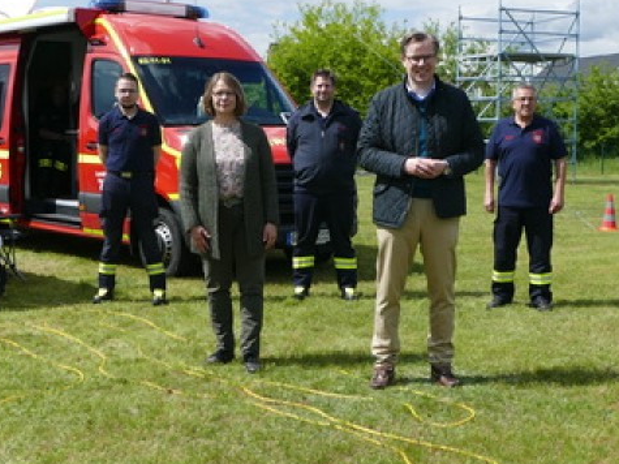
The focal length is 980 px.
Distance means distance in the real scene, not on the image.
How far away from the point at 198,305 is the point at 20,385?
8.21ft

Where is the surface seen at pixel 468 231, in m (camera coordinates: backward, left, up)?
(-14.02, -2.30, 0.01)

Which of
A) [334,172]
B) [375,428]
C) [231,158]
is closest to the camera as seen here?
[375,428]

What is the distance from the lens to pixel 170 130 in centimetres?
932

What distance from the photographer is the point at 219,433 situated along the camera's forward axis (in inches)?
191

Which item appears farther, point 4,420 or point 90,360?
point 90,360

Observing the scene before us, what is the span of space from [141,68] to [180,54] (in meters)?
0.48

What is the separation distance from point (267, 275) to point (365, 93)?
2662 cm

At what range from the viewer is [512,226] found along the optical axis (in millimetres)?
8029

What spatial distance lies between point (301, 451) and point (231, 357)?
176 cm

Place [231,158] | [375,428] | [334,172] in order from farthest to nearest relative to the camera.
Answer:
[334,172]
[231,158]
[375,428]

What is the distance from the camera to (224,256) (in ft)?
19.9

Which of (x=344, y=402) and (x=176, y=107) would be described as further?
(x=176, y=107)

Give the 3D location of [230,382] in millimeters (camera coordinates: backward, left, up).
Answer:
(-5771, 465, -882)

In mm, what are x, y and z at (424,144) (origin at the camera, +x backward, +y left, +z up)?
(-5350, -632, 485)

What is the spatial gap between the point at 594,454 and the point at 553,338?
2.47m

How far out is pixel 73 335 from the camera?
7.07 m

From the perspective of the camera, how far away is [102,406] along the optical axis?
208 inches

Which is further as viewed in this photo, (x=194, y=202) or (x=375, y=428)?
(x=194, y=202)

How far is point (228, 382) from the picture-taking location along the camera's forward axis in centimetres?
577

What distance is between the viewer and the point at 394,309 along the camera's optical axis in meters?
5.62

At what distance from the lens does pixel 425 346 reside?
6.67m

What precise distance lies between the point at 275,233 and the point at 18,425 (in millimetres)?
1949
